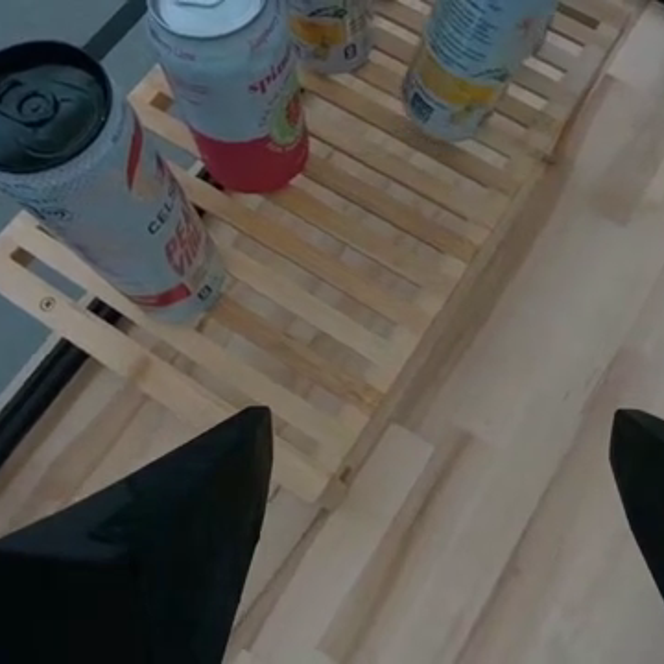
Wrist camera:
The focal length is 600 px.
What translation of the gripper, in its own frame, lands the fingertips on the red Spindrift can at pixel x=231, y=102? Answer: 3.6 inches left; 2.5 inches up; 8.4 inches forward
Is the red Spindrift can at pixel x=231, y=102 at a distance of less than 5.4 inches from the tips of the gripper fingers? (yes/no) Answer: no
